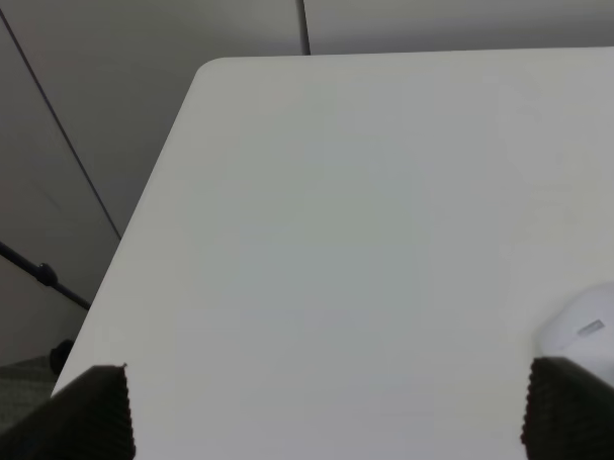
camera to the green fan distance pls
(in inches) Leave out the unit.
can't see any green fan

